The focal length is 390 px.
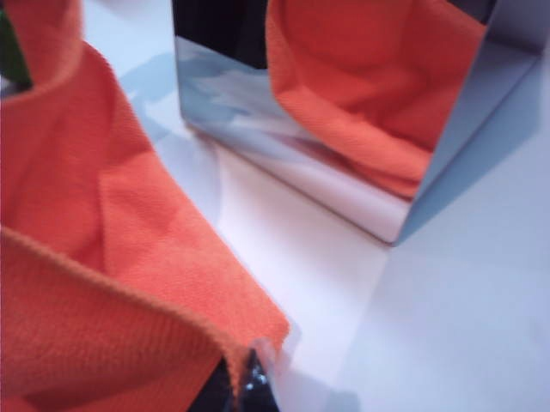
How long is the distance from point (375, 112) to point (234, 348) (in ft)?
0.45

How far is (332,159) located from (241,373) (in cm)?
16.1

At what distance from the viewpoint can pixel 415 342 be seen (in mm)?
204

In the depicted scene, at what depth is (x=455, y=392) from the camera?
0.621 feet

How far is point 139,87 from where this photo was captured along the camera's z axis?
35.3 cm

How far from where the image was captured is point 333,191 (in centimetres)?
24.2

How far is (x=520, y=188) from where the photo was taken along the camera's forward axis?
249 millimetres

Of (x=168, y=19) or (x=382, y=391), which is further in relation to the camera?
(x=168, y=19)

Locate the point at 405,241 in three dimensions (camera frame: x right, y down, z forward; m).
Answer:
(0.076, 0.022, 0.237)

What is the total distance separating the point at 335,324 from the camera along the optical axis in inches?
8.40

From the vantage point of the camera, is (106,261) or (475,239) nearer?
(106,261)

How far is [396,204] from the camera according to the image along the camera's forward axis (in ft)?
0.70

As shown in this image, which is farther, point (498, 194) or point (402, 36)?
point (498, 194)

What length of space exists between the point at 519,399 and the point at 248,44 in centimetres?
22.9

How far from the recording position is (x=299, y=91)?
20.8 cm

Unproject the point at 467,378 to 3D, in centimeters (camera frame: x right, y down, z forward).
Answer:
(9.2, 8.5, 19.2)

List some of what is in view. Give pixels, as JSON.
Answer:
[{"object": "mirror", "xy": [326, 112]}]

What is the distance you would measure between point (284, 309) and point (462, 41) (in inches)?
6.15
